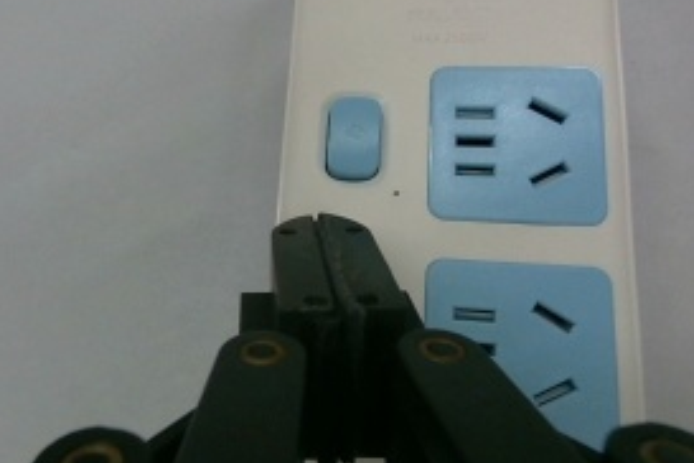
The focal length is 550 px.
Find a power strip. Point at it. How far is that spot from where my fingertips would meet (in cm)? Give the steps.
Where the fingertips would meet: pixel (322, 255), depth ≈ 11.2 cm
Power strip: pixel (456, 133), depth ≈ 11.5 cm
Forward = object depth - fingertip depth = 11.5 - 11.2 = 0.3 cm
Right of the fingertips ≈ 2.8 cm
Down from the fingertips ≈ -2.5 cm
Straight-line distance = sqrt(forward^2 + right^2 + down^2) = sqrt(0.3^2 + 2.8^2 + (-2.5)^2) = 3.8 cm
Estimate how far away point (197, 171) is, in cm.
15.5
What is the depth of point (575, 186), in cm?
10.9
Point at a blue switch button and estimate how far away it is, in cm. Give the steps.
Position in the image: (357, 115)
Opposite edges: (351, 181), (356, 98)
Size in the image = sqrt((356 - 351)^2 + (181 - 98)^2) = 83 px
True size ≈ 1.9 cm
Distance = focal length * true size / size in the image = 550 * 1.9 / 83 = 12.6 cm
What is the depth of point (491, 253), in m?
0.108
